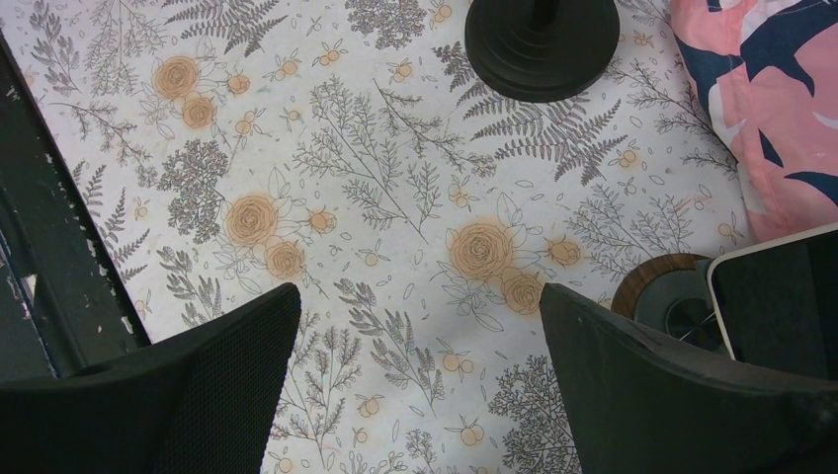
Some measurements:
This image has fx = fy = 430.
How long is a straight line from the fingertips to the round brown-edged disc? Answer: 20.2 centimetres
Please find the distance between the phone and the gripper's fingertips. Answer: 15.8 centimetres
